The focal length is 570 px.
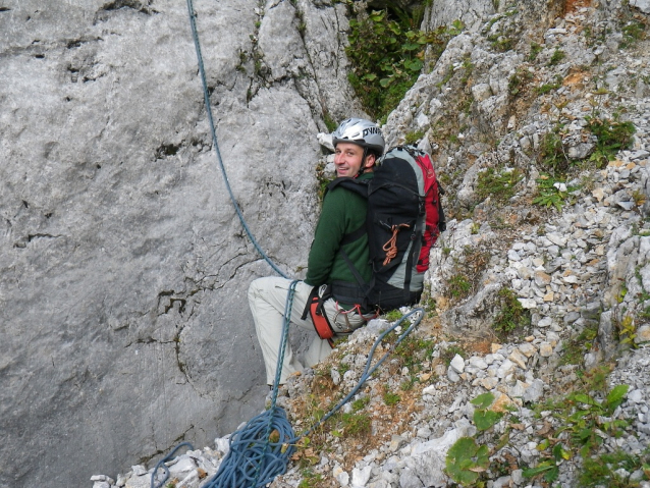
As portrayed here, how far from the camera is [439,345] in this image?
4.85 m

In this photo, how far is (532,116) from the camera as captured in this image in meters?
6.09

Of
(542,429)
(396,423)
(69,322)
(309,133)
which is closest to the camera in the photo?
(542,429)

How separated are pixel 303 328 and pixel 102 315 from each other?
240 cm

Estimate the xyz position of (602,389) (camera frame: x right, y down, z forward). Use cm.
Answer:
(171, 90, 351)

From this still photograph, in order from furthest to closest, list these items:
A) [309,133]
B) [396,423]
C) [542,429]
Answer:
[309,133] → [396,423] → [542,429]

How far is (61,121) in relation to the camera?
6.34 m

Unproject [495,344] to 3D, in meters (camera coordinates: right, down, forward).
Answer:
(1.37, 0.81, 4.58)

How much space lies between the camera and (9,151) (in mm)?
6109

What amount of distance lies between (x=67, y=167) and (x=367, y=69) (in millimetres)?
4420

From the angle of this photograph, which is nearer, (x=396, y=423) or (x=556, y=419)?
(x=556, y=419)

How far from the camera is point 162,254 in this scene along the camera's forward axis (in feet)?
22.3

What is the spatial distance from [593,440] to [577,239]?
2041 millimetres

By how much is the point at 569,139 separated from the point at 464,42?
2479 millimetres

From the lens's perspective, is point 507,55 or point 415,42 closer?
point 507,55

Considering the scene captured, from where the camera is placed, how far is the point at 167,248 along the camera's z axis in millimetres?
6828

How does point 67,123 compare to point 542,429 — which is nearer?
point 542,429

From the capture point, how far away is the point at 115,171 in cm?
660

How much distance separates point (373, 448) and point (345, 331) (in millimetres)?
1686

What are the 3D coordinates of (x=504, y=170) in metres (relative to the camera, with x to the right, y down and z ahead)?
(1.87, -0.76, 5.93)

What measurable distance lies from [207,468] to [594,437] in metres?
4.15

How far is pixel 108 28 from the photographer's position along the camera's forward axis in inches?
263

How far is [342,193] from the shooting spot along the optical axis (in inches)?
217
